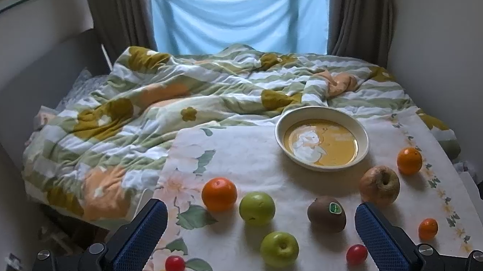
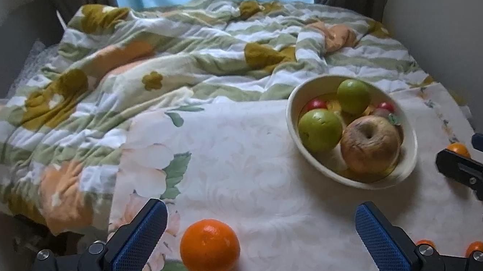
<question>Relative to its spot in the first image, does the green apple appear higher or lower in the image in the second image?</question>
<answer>higher</answer>
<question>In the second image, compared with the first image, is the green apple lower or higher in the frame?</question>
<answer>higher</answer>
